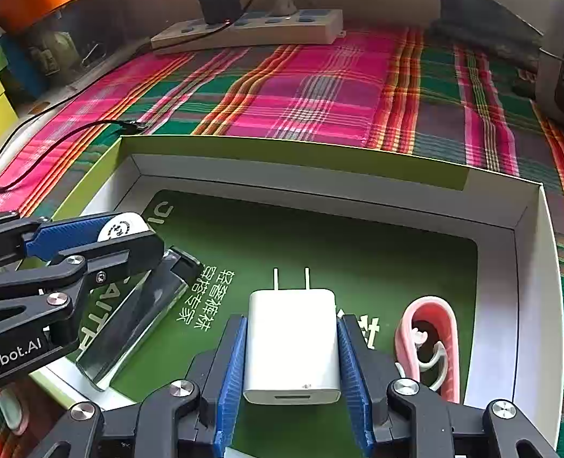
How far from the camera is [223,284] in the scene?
0.152m

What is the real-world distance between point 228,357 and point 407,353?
0.199ft

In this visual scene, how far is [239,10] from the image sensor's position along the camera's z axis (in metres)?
0.372

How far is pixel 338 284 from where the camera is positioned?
0.144 meters

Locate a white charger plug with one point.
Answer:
[291, 346]

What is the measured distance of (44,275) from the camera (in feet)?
0.306

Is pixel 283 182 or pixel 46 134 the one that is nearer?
pixel 283 182

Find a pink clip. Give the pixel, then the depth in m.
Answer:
(431, 338), 0.109 m

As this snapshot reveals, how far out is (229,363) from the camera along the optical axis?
9.0 cm

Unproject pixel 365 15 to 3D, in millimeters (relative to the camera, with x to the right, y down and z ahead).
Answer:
(111, -291, 373)

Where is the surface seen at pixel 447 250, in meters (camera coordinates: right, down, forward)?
(0.079, 0.010, 0.144)

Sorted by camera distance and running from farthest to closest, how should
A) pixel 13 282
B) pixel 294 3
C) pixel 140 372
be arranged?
pixel 294 3, pixel 140 372, pixel 13 282

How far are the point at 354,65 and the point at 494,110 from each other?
136 millimetres

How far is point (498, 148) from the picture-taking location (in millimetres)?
190

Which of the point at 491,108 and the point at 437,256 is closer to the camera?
the point at 437,256

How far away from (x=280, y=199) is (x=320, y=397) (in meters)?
0.107

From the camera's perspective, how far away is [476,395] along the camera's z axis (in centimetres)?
10.2

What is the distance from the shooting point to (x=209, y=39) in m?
0.365

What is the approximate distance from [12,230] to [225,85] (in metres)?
0.220
